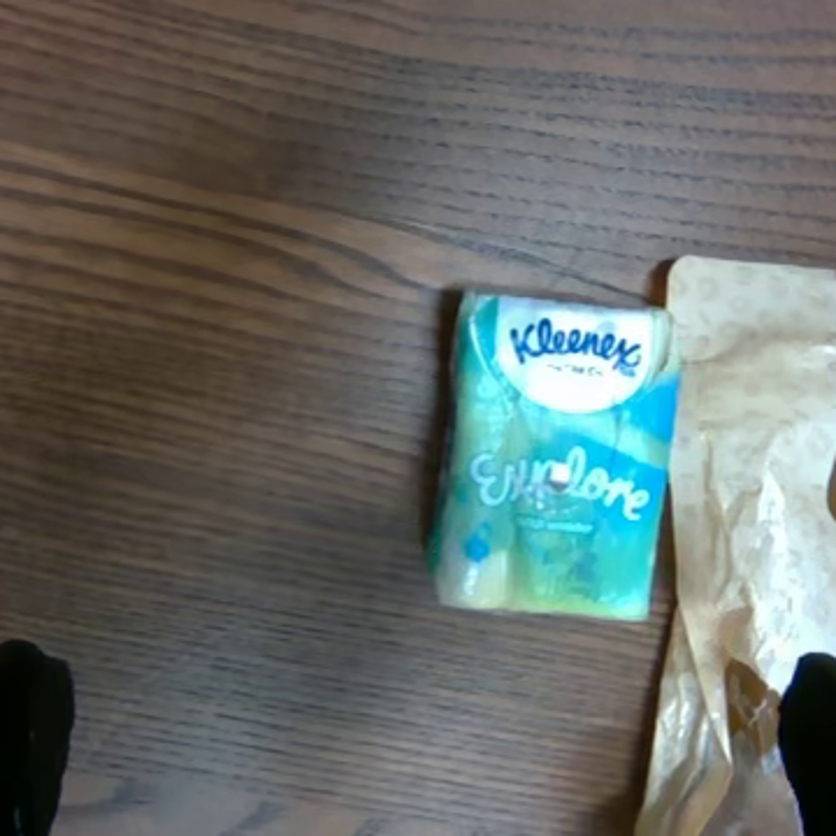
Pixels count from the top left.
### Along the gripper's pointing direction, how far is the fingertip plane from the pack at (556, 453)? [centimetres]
8.0

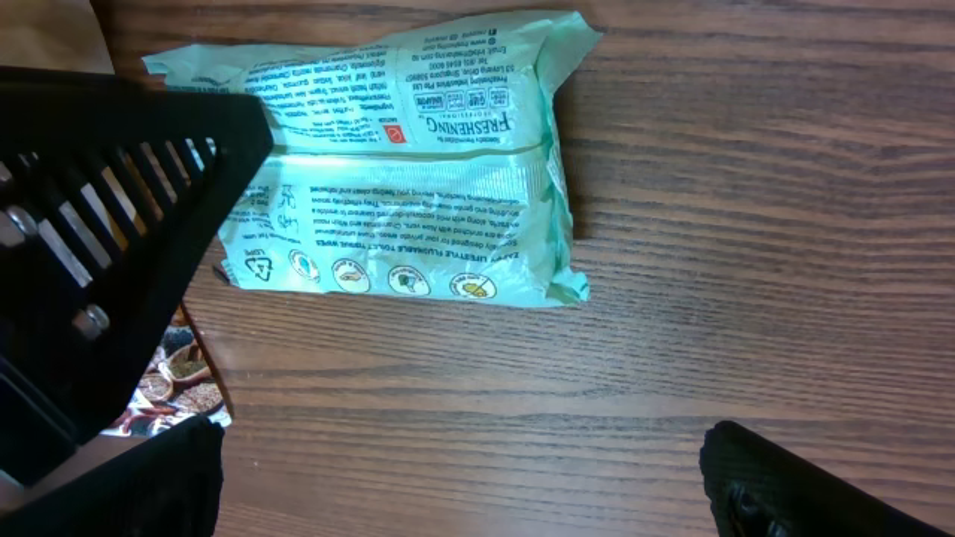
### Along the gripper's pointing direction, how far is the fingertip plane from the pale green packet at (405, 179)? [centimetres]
5.0

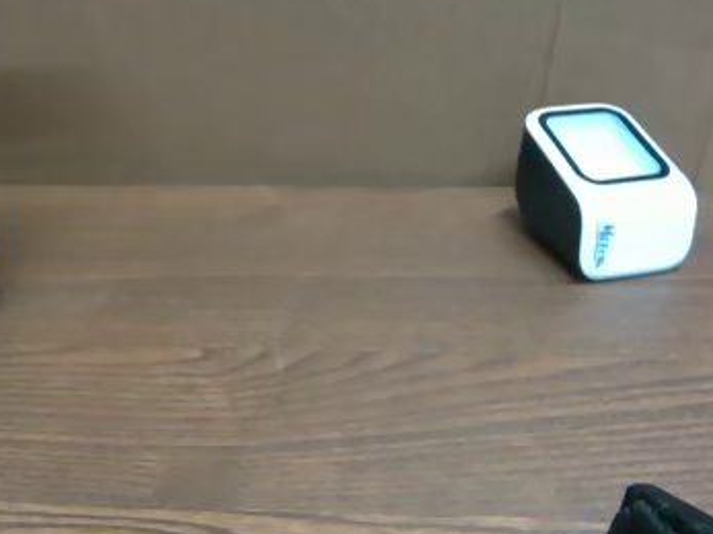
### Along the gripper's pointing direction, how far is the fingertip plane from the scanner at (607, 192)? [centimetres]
35.4

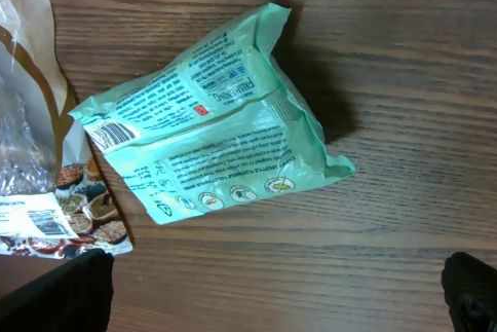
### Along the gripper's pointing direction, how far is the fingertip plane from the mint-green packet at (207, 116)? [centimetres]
5.6

